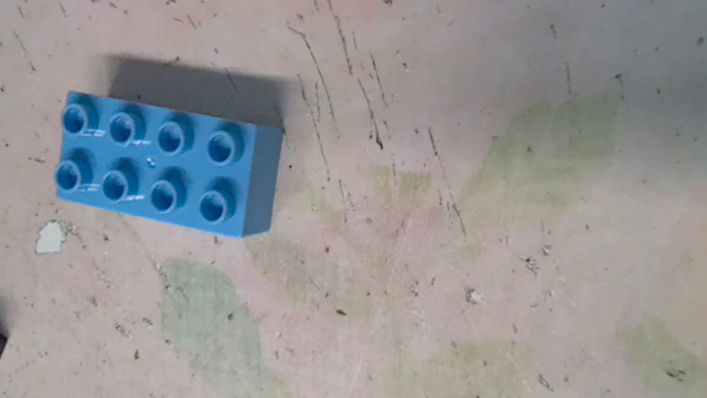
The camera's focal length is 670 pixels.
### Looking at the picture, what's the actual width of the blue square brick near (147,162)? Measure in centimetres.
3 centimetres

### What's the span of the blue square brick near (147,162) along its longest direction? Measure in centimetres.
7 centimetres

